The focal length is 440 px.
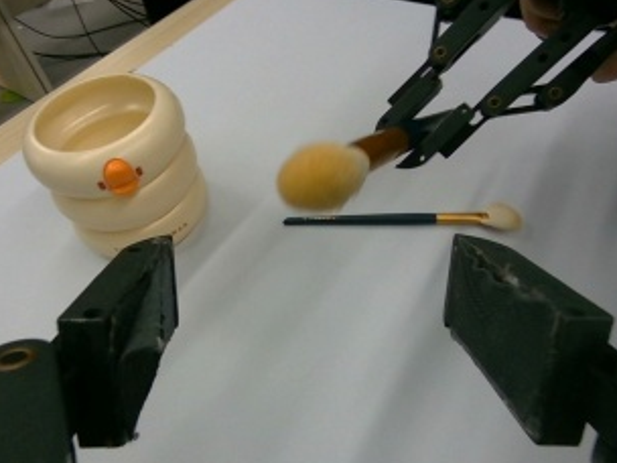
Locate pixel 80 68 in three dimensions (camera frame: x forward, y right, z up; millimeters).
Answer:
(1634, -881, 630)

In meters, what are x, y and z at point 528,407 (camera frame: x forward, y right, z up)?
(0.075, 0.036, -0.029)

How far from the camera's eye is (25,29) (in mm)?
1861

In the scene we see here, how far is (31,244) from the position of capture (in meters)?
0.331

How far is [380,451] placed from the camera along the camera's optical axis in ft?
0.751

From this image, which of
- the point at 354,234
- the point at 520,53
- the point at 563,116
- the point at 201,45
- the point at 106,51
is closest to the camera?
the point at 354,234

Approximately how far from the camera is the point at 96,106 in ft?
0.980

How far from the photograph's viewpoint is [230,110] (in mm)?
424

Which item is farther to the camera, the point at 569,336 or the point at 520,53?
the point at 520,53

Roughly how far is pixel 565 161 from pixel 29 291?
0.416 meters

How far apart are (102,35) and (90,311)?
2.080 meters

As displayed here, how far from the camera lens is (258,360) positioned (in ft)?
0.863

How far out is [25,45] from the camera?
4.740 ft

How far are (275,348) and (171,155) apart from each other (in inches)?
5.36

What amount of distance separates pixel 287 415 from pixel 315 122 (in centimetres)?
25.7

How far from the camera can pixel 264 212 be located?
33.8 centimetres

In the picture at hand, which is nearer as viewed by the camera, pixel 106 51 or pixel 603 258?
pixel 603 258

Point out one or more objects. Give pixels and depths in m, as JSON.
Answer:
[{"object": "thin brush", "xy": [396, 220], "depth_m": 0.320}, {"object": "cup", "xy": [116, 163], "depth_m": 0.242}]
